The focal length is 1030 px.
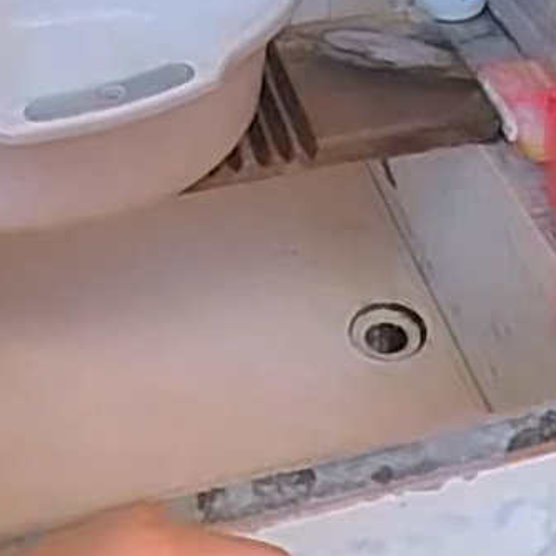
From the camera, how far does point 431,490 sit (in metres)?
0.49

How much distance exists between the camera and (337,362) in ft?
2.65

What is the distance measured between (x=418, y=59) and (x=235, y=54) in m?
0.23

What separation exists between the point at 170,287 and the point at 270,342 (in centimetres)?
9.8

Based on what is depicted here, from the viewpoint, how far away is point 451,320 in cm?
82.1

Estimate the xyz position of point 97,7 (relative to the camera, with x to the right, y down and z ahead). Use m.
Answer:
(-0.130, -0.195, 0.728)

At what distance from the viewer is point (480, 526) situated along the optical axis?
0.52 metres

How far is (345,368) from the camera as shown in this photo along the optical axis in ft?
2.64

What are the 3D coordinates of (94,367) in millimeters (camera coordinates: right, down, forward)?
(-145, 69, 834)

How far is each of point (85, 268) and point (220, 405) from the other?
0.16 metres

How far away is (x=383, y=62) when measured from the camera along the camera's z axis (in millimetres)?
711

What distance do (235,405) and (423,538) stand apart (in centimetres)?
31.8

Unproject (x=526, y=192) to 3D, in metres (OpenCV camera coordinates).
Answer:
(0.155, -0.053, 0.632)

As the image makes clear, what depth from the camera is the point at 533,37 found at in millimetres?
722

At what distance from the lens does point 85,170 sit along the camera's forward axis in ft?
1.80

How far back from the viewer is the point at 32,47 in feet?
2.42
